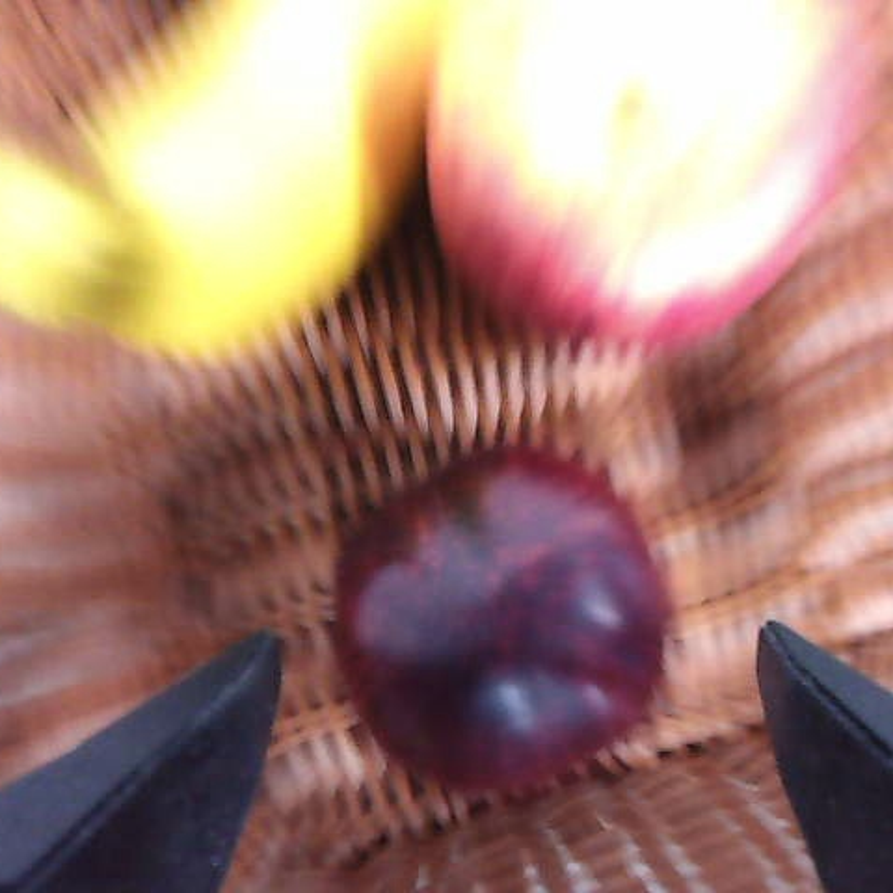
Question: Please estimate the fingertips' distance from the plum. I need it in mm.
Answer: 10 mm

